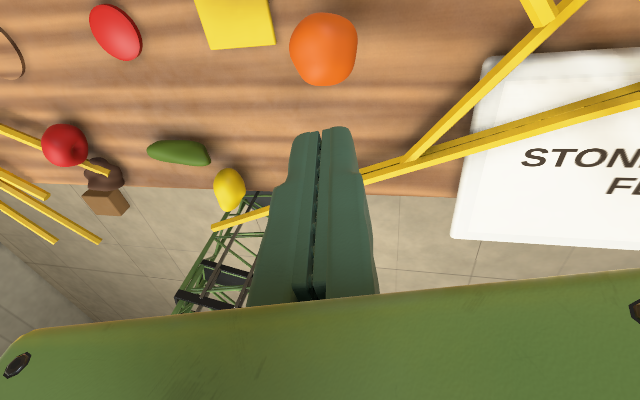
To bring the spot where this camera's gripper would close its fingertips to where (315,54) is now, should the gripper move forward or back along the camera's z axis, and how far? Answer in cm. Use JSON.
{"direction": "forward", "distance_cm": 16.3}

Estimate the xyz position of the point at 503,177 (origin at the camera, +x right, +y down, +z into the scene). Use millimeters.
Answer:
(255, -31, 443)

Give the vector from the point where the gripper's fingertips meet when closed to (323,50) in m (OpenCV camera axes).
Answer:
(0.000, -0.111, 0.160)

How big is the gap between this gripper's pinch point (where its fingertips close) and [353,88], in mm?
306

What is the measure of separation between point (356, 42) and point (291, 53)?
0.066 meters

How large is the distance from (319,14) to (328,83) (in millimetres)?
63

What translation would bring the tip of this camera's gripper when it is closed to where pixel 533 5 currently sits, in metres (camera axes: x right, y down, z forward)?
(0.167, -0.125, 0.112)

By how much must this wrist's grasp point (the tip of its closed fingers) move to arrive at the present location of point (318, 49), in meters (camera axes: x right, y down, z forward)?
(-0.005, -0.112, 0.160)

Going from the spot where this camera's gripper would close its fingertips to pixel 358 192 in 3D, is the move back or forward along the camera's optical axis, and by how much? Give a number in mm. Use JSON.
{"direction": "back", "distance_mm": 55}

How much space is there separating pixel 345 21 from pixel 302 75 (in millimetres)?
65

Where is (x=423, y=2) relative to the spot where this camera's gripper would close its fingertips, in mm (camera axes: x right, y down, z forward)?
(108, -182, 200)

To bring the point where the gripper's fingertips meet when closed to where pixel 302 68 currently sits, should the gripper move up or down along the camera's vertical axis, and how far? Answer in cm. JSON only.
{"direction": "up", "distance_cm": 10.2}

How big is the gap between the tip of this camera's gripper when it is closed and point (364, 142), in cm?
34.1

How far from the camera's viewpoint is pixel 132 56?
448 mm

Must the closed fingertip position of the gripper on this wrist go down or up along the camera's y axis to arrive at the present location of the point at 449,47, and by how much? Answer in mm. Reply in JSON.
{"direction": "up", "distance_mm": 144}

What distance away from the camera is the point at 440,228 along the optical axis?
1.790 metres

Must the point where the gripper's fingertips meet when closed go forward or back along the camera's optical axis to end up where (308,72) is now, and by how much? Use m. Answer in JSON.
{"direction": "forward", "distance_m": 0.178}

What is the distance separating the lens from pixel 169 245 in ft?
8.204

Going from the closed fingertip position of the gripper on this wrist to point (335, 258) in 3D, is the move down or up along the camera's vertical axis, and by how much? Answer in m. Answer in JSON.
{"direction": "down", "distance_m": 0.044}

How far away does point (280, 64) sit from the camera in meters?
0.421
